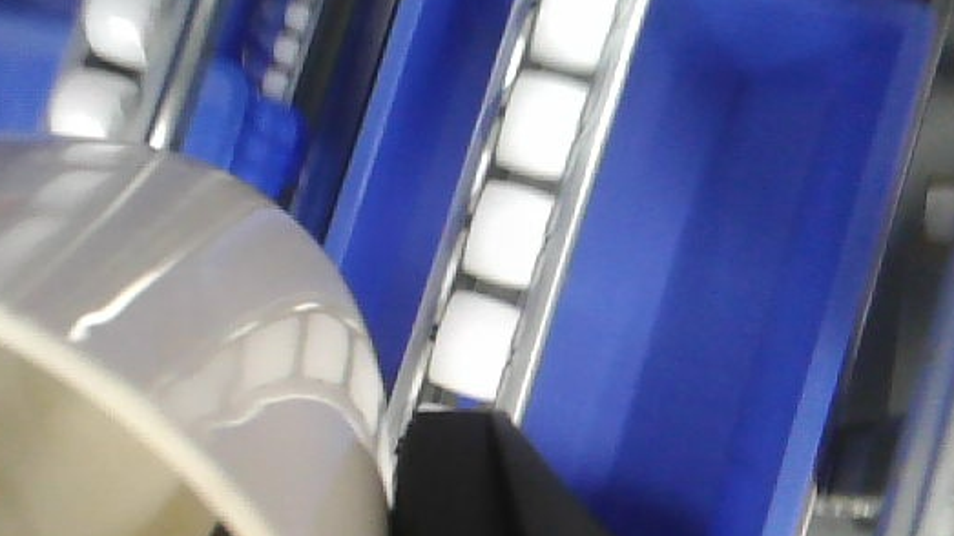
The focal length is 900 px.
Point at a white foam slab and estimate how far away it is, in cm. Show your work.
Pixel: (511, 221)
Edge pixels: (495, 284), (519, 185)
Size in the image = √((519 - 495)² + (284 - 185)²) = 102 px
Actual size ≈ 3.2 cm
Depth = focal length × actual size / size in the image = 900 × 3.2 / 102 = 28.2 cm
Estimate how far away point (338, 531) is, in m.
0.082
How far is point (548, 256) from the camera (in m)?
0.279
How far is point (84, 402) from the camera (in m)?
0.148
